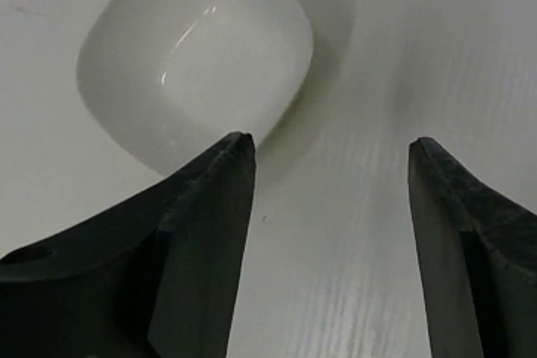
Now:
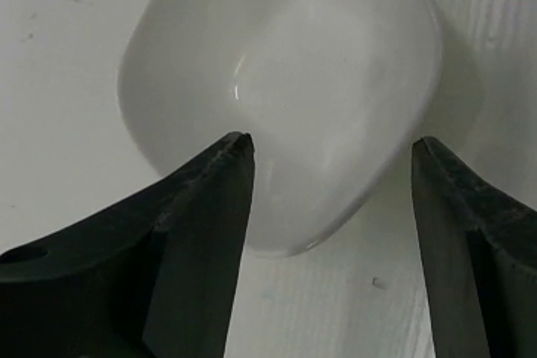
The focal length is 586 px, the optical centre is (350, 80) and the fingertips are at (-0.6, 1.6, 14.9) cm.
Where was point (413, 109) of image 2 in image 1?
[292, 93]
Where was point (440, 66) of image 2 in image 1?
[310, 63]
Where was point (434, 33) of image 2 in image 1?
[310, 40]
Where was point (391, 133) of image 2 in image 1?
[277, 110]
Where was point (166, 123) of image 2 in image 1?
[111, 102]
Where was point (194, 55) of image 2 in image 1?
[133, 53]
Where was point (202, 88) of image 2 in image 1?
[138, 78]
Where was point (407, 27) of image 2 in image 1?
[293, 37]
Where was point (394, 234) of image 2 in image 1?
[272, 184]
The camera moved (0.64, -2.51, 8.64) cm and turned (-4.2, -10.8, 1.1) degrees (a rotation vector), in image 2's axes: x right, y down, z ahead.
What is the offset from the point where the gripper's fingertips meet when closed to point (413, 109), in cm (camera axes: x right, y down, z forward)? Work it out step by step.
Match in image 1: (292, 93)
Lens distortion: small
Without the rotation = (292, 93) rotated by (4.2, 10.8, -1.1) degrees = (403, 50)
Shift in y = 50 - 109 = -59 px
Pixels from centre = 50 - 80 = -30 px
Depth = (focal length * move down - pixels from centre * move ahead) / shift = (586 * (-2.51) - (-30) * 8.64) / (-59) = (-1470.86 - (-259.2)) / (-59) = -1211.66 / (-59) = 20.5 cm
Right of the camera = (x - centre x) * depth / focal length = (413 - 350) * 20.5 / 586 = 2.2 cm
Down from the camera = (y - centre y) * depth / focal length = (109 - 80) * 20.5 / 586 = 1.0 cm
From the fingertips = (right, down, depth) - fingertips = (2.2, 1.0, 20.5) - (-0.6, 1.6, 14.9) = (2.8, -0.6, 5.6) cm
Would the fingertips close on that exact spot? no
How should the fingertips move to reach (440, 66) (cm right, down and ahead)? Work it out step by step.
Match in image 1: (310, 63)
Lens distortion: small
Without the rotation = (310, 63) rotated by (4.2, 10.8, -1.1) degrees = (420, 19)
Shift in y = 19 - 66 = -47 px
Pixels from centre = 19 - 80 = -61 px
Depth = (focal length * move down - pixels from centre * move ahead) / shift = (586 * (-2.51) - (-61) * 8.64) / (-47) = (-1470.86 - (-527.04)) / (-47) = -943.82 / (-47) = 20.1 cm
Right of the camera = (x - centre x) * depth / focal length = (440 - 350) * 20.1 / 586 = 3.1 cm
Down from the camera = (y - centre y) * depth / focal length = (66 - 80) * 20.1 / 586 = -0.5 cm
From the fingertips = (right, down, depth) - fingertips = (3.1, -0.5, 20.1) - (-0.6, 1.6, 14.9) = (3.7, -2.1, 5.2) cm
Would the fingertips close on that exact spot? no
